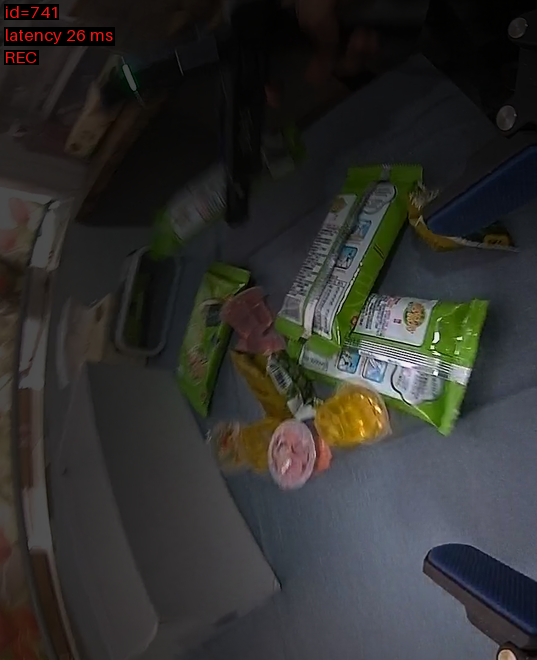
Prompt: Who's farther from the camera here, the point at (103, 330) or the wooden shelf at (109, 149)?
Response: the wooden shelf at (109, 149)

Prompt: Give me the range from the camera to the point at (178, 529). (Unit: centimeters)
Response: 27.1 cm

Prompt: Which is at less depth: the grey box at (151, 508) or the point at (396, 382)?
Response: the point at (396, 382)

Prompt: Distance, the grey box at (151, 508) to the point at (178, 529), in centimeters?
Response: 2.9 cm

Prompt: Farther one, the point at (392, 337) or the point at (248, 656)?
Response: the point at (248, 656)

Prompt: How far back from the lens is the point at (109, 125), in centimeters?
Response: 69.5 cm

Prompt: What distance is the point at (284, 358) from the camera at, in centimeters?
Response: 27.4 cm

